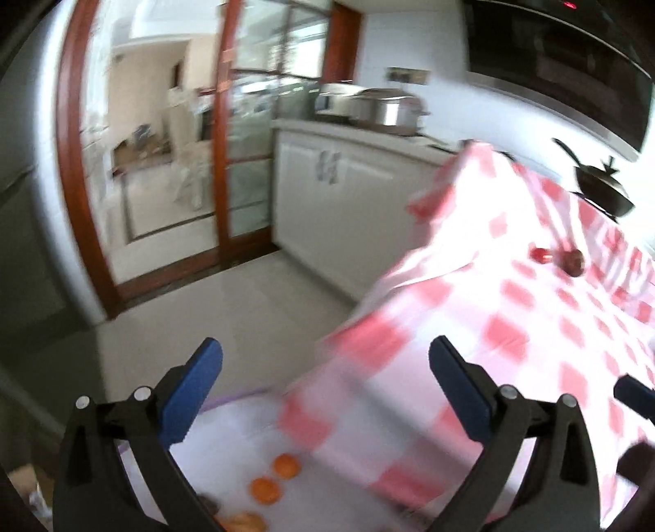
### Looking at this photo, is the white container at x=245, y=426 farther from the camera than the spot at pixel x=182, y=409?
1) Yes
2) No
1)

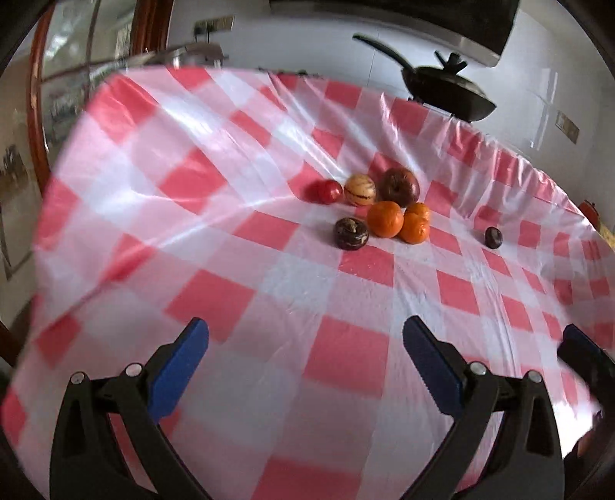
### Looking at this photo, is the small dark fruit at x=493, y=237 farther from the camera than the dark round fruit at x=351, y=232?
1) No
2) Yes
2)

